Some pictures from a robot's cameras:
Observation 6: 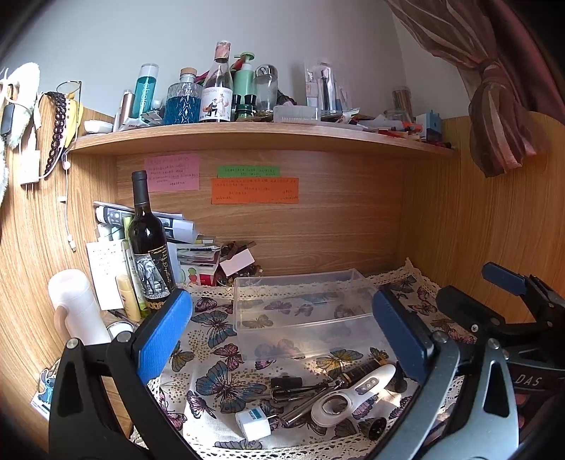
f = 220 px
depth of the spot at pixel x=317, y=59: 398mm
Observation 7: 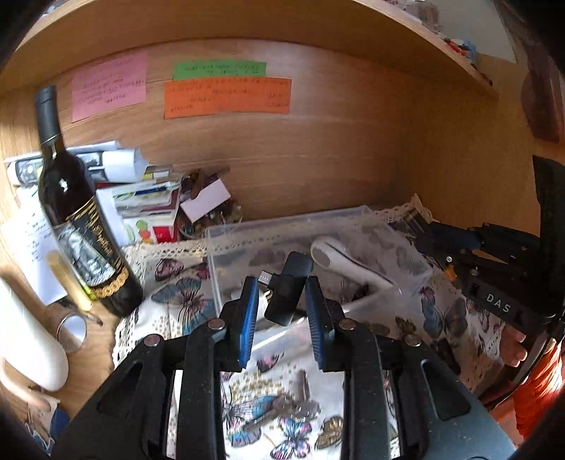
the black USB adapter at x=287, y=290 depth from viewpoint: 118mm
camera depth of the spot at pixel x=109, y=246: 183mm
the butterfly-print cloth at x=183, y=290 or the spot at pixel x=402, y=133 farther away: The spot at pixel x=402, y=133
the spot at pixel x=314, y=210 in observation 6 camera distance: 534mm
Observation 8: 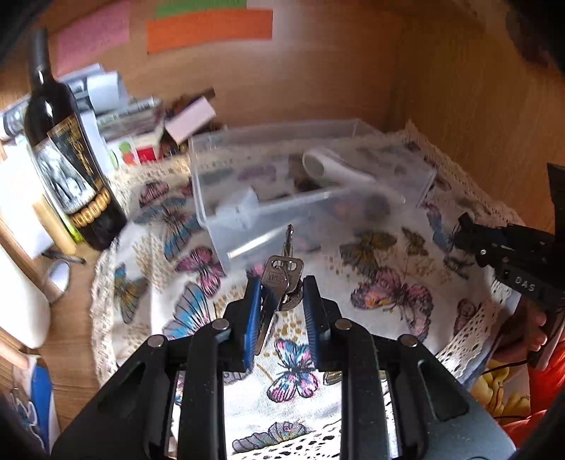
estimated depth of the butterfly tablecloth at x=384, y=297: 178mm
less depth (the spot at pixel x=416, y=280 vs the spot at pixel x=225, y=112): The spot at pixel x=416, y=280
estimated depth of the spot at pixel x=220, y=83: 293mm
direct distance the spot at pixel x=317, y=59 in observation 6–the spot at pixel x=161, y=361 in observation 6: 584mm
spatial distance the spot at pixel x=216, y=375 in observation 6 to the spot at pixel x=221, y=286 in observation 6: 213mm
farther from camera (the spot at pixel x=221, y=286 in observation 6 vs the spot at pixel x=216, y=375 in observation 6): The spot at pixel x=221, y=286 in observation 6
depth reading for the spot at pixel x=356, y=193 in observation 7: 486mm
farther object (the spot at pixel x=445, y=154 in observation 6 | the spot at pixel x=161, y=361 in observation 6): The spot at pixel x=445, y=154 in observation 6
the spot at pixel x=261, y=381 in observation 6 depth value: 247mm
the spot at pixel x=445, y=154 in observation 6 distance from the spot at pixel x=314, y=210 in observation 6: 340mm
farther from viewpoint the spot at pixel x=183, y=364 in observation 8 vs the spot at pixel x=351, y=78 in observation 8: The spot at pixel x=351, y=78 in observation 8
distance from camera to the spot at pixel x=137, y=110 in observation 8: 190mm
